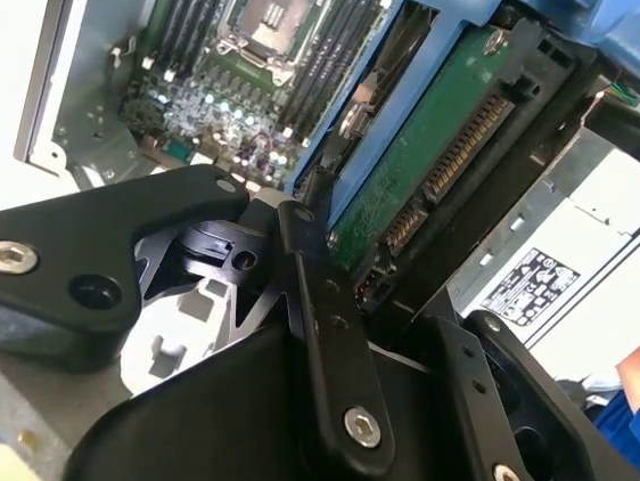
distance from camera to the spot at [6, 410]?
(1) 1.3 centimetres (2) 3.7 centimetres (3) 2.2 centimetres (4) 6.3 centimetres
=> (4)
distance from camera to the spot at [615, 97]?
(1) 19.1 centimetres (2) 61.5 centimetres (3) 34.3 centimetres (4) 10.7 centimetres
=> (3)
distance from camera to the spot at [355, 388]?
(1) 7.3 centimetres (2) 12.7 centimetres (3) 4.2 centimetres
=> (1)
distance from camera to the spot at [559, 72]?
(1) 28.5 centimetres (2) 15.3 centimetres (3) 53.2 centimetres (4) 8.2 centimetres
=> (4)
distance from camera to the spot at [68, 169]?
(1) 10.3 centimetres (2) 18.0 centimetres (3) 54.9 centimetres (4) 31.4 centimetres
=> (4)
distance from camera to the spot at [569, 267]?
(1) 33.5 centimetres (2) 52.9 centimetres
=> (1)
